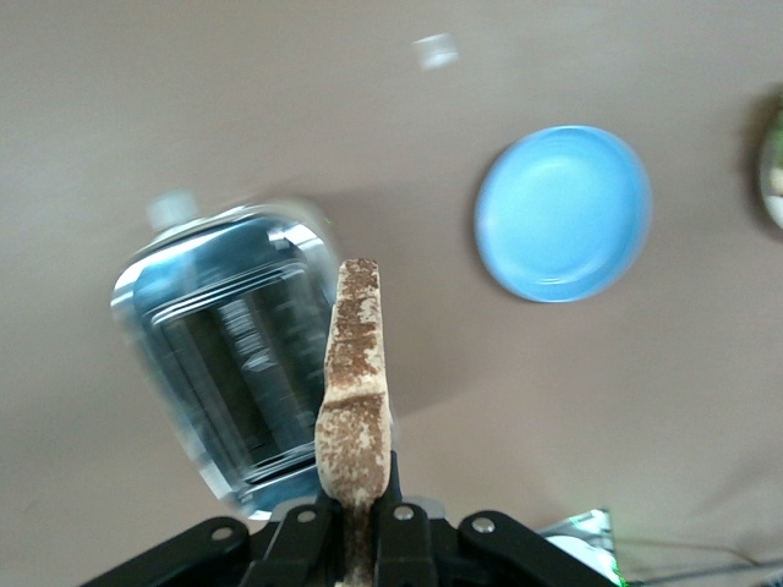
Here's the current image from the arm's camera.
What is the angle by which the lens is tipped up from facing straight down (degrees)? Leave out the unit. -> 17
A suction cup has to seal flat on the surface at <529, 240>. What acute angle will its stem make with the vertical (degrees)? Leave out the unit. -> 1
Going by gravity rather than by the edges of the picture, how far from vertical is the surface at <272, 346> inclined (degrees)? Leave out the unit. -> 78
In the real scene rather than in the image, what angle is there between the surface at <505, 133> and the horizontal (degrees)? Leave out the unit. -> 0
